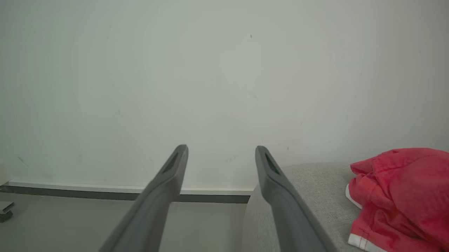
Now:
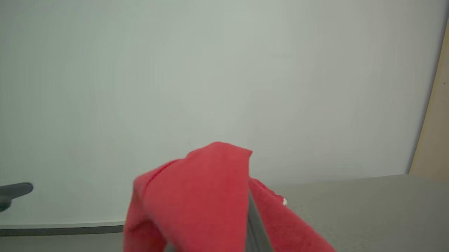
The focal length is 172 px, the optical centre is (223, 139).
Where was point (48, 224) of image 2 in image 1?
[85, 186]
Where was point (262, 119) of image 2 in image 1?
[372, 55]
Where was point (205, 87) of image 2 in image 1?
out of view
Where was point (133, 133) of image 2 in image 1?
[173, 76]
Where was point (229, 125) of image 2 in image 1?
[315, 64]
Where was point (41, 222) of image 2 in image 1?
[78, 183]
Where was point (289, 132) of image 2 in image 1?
[411, 79]
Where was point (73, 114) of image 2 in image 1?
[94, 47]
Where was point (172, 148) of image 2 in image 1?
[226, 99]
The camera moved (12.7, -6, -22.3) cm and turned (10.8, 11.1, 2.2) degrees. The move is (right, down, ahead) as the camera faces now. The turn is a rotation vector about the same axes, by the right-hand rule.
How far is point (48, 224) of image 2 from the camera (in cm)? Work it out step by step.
Same point in image 1: (85, 186)
Lens distortion: too large to triangulate
Depth by eye ≈ 73.2 cm
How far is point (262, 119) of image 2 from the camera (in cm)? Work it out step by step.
Same point in image 1: (372, 55)
Lens distortion: too large to triangulate
Depth by eye ≈ 78.3 cm
